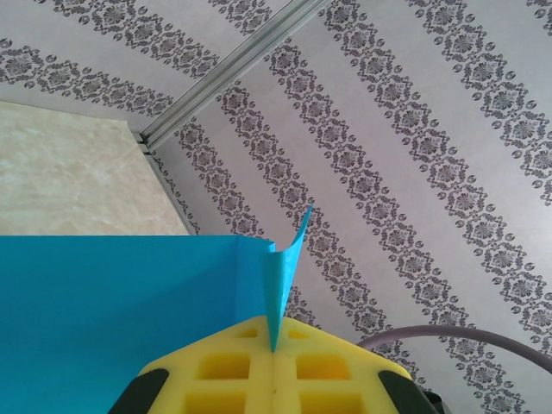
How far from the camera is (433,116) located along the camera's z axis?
610 mm

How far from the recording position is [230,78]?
725mm

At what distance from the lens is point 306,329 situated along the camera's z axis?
82 millimetres

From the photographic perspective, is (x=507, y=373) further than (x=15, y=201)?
Yes

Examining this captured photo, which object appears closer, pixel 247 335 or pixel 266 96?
pixel 247 335

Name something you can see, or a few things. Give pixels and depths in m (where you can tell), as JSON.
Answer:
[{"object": "sheet", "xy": [113, 320]}, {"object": "grey patterned wall", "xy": [413, 129], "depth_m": 0.623}]

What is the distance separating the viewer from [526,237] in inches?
22.84

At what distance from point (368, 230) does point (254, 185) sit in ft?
0.844

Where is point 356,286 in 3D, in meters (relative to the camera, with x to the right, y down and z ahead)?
(0.174, 0.155, 0.687)

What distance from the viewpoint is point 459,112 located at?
0.596 meters

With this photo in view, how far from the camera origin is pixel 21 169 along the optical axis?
1.482ft

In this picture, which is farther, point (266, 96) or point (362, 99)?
point (266, 96)

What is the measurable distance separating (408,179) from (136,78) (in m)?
0.532

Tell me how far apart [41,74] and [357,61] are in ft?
1.735

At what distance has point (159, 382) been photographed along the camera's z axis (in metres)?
0.060

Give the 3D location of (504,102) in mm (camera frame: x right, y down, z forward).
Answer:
(398, -184, 572)

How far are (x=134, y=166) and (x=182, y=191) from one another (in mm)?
150

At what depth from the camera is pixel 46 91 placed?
51.6 centimetres
